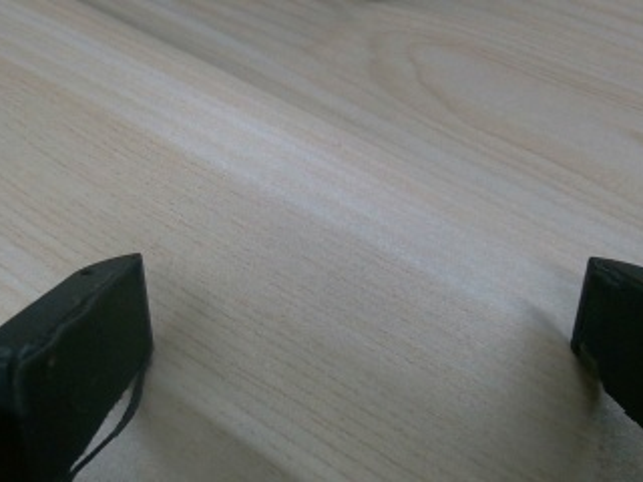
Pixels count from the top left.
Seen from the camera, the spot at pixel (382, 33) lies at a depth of 144 mm.
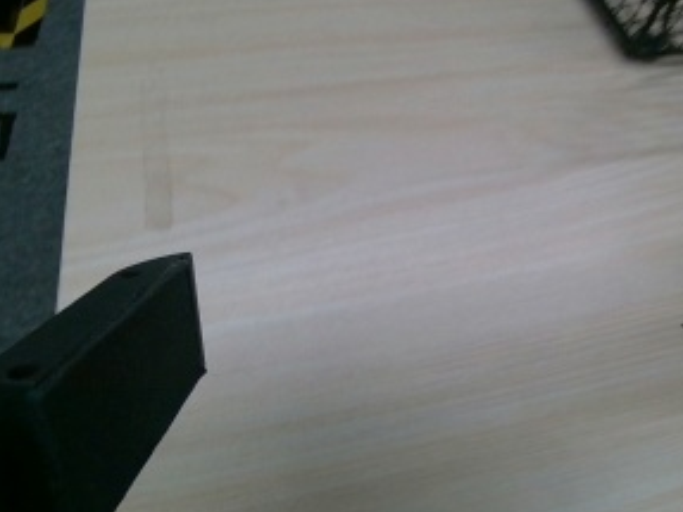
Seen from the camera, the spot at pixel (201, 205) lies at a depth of 200 mm.
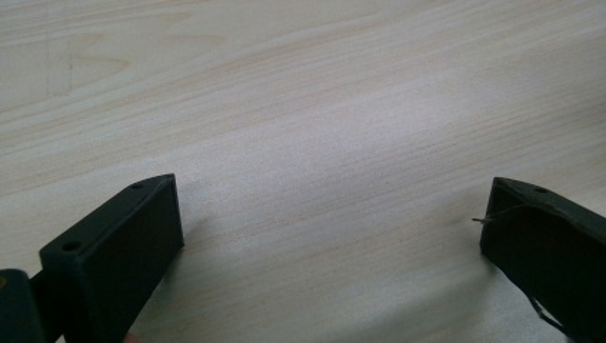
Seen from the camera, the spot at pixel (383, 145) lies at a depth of 116 mm.
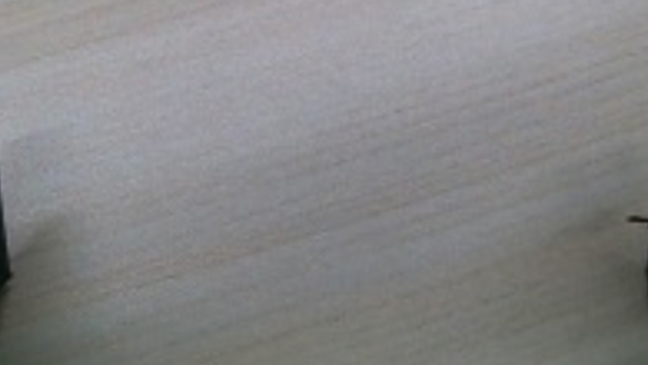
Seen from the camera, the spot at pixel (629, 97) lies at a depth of 118 mm.
